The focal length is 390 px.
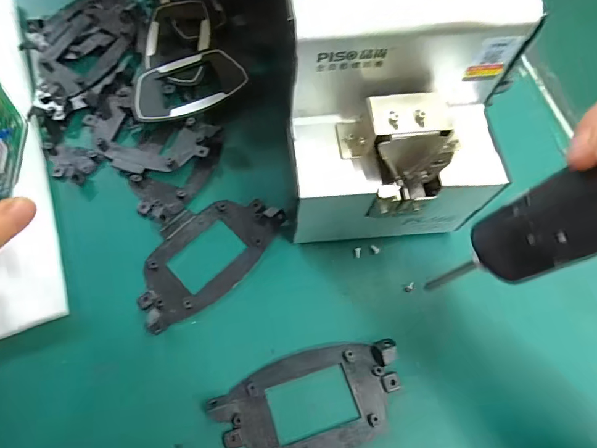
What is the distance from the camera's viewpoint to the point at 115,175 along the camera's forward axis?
31.0cm

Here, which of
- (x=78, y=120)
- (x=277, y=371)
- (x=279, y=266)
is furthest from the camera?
(x=78, y=120)

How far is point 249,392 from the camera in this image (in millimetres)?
252

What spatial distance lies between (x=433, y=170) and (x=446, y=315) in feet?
0.36

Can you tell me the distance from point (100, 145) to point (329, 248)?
8.35 inches

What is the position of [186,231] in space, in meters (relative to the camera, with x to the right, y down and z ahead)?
(-0.087, 0.006, 0.295)

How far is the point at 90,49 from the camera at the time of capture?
0.36m

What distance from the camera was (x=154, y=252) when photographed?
286 mm

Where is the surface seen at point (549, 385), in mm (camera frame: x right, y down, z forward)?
(159, 103, 266)

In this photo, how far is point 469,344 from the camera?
0.914 ft

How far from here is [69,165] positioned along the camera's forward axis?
1.016 feet

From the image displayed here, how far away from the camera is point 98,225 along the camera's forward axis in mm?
293

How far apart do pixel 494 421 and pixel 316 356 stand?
11.9cm

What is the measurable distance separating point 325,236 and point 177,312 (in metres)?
0.12

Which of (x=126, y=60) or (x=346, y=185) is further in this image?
(x=126, y=60)

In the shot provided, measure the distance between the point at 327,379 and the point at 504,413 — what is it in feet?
0.38

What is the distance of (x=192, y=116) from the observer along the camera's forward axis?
1.069 ft

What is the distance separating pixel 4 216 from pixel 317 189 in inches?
6.42

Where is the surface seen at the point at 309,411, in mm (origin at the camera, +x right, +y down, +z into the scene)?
(6, 122, 256)

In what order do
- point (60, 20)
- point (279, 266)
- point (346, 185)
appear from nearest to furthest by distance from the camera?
point (346, 185)
point (279, 266)
point (60, 20)

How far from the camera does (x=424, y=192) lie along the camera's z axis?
0.24 meters

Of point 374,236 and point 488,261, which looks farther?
point 374,236

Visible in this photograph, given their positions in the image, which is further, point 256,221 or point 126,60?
point 126,60
